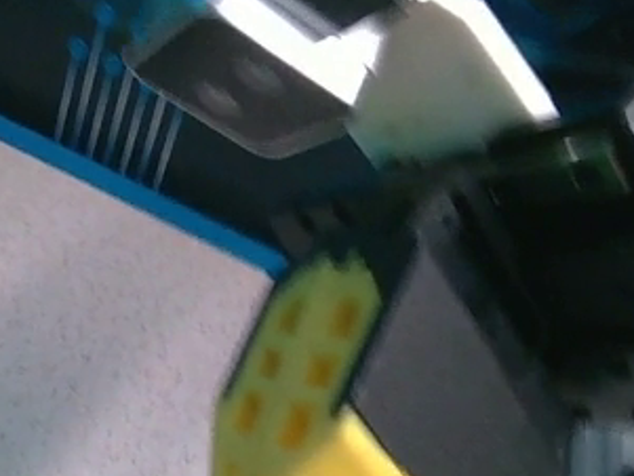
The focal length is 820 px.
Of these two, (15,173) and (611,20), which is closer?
(611,20)

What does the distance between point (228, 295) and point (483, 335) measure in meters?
0.505

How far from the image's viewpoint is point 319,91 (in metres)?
0.168

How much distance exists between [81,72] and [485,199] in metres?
0.642

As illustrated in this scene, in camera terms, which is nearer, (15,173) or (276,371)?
(276,371)

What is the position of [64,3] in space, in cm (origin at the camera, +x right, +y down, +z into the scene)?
(-22.4, -20.8, 72.5)

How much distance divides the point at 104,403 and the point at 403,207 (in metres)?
0.381

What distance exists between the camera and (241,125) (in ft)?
0.609

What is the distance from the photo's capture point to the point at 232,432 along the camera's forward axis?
17.3cm

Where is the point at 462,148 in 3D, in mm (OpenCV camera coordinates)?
(31, -19, 189)

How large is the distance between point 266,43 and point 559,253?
70 millimetres

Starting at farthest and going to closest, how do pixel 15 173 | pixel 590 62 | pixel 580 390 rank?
pixel 15 173, pixel 590 62, pixel 580 390

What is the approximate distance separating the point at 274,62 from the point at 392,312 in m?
0.053

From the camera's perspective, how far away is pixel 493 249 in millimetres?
171

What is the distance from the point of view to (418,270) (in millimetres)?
156

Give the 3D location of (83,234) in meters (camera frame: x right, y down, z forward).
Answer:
(-0.190, -0.003, 0.652)

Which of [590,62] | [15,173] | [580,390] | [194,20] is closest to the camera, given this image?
[194,20]

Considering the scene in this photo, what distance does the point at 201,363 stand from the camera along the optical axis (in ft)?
1.889

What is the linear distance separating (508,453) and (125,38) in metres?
0.633

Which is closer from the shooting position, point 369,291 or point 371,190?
point 369,291

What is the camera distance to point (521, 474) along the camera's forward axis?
0.164 m

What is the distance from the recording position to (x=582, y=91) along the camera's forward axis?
19.6cm

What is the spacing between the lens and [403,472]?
0.148 metres
